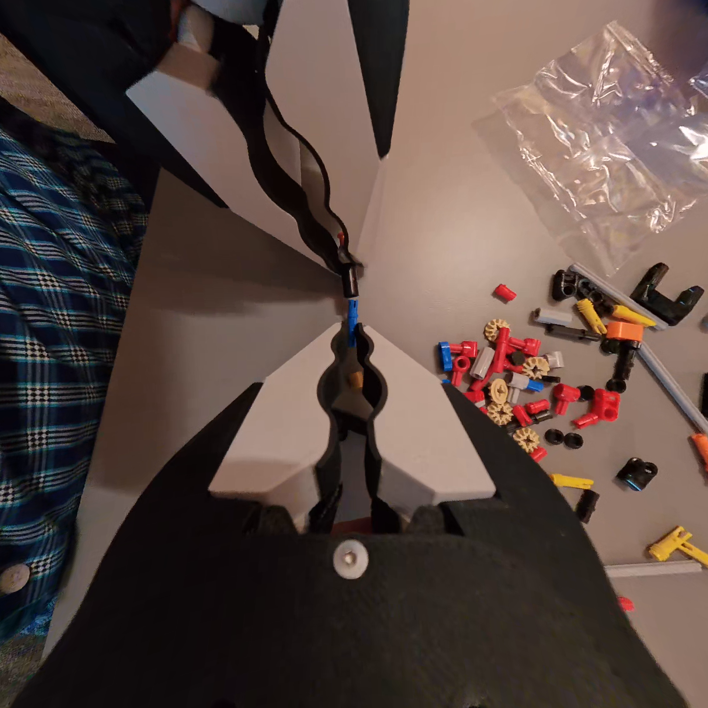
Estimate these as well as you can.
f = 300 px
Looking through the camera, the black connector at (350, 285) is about 14.6 centimeters away.
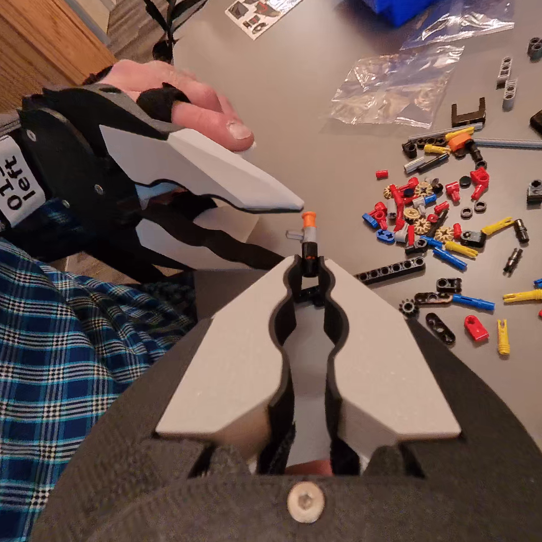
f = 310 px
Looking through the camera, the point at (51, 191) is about 21.0 centimeters away.
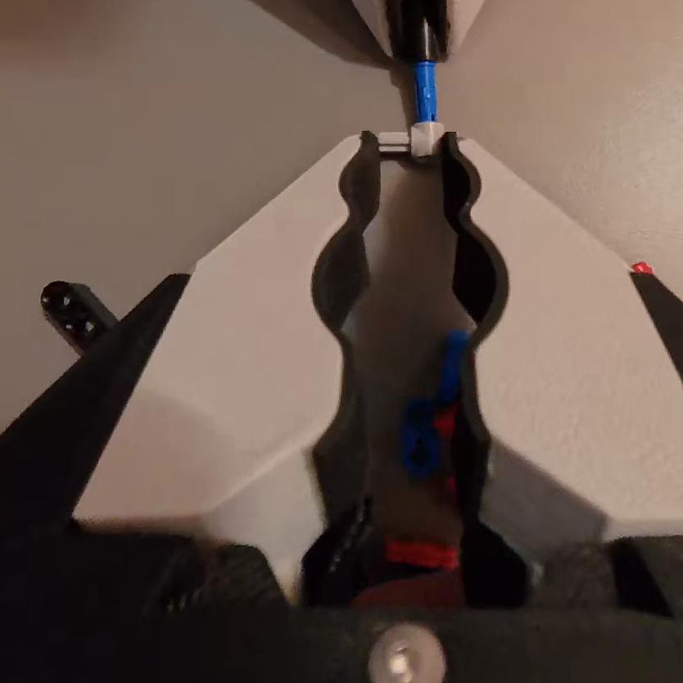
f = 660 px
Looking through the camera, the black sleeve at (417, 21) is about 13.6 centimeters away.
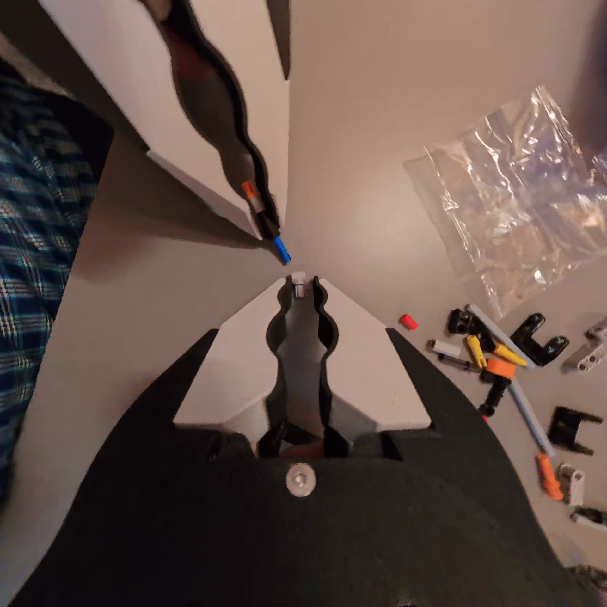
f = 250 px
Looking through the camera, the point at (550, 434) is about 15.9 centimeters away.
